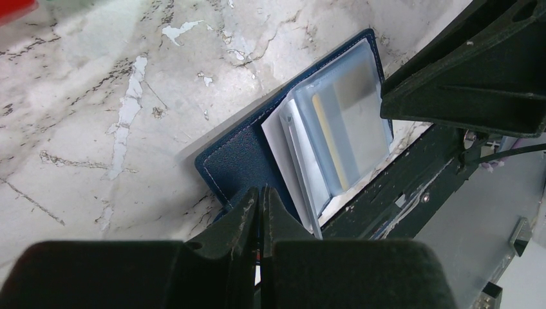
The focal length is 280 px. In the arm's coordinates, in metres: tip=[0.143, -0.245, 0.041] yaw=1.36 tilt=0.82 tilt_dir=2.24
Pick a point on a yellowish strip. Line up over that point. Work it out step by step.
Yellowish strip: pixel (324, 128)
Going straight down, the gripper lands at: (237, 178)
Error right in the image ~ 0.063 m
Error up in the image ~ 0.026 m
Image right, in the arm's axes = (cos(yaw), sin(yaw)) = (cos(1.36), sin(1.36)) = (0.209, 0.978)
Image up, in the arm's axes = (-sin(yaw), cos(yaw)) = (-0.978, 0.209)
Move = error right * image right + error up * image up = 0.063 * (0.209, 0.978) + 0.026 * (-0.978, 0.209) = (-0.012, 0.067) m
New position = tip + move = (0.143, -0.245) + (-0.012, 0.067) = (0.131, -0.178) m
Distance to move = sqrt((-0.012)**2 + 0.067**2) = 0.068 m
Lined up already (within 0.02 m)? 0.068 >= 0.02, so no
